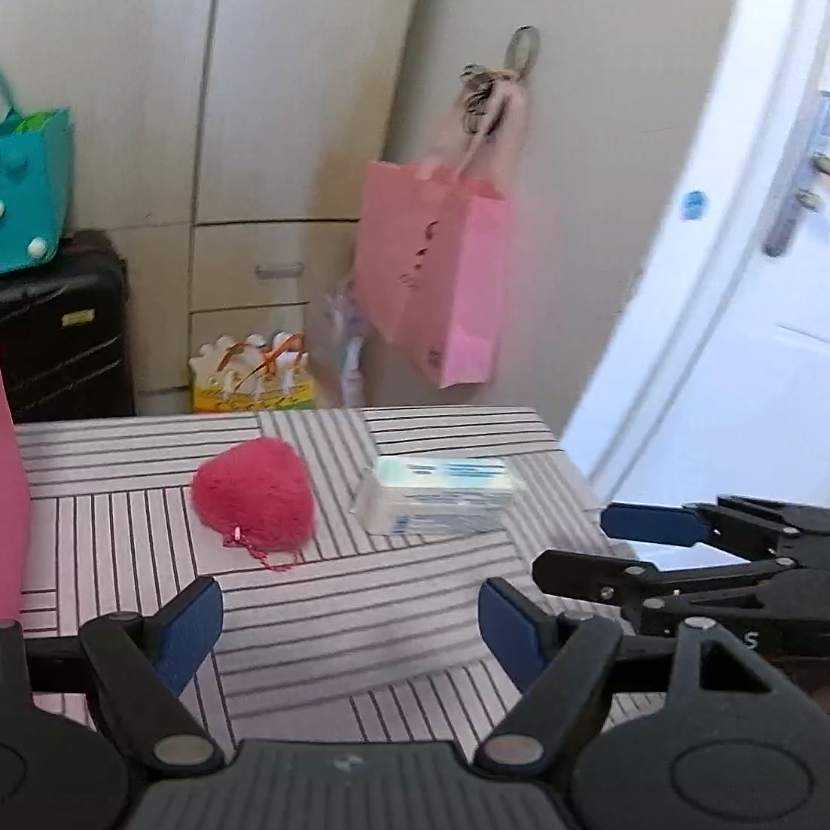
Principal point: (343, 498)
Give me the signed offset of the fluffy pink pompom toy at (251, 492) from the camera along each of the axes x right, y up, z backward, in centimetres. (-4.5, -1.7, -27.1)
